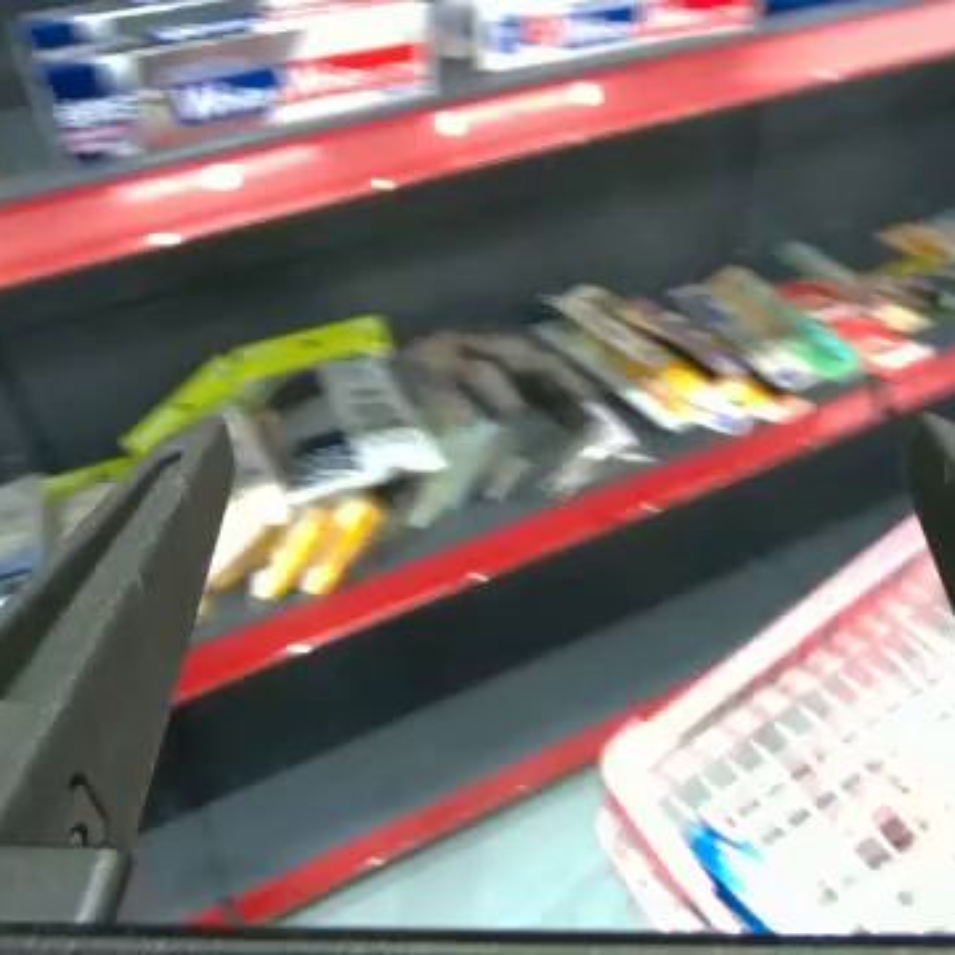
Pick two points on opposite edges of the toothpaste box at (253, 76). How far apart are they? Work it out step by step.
Real size: about 23.8 cm
Opposite edges: (48, 113), (427, 46)
Apparent size = sqrt((427 - 48)^2 + (113 - 46)^2) = 385 px
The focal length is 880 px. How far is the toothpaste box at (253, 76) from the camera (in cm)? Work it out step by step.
Depth = focal length * real size / apparent size = 880 * 23.8 / 385 = 54.4 cm
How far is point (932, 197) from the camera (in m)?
1.297
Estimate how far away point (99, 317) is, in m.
0.896
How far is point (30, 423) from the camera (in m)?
0.933
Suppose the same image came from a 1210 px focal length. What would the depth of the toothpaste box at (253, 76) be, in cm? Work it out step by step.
Depth = focal length * real size / apparent size = 1210 * 23.8 / 385 = 74.8 cm
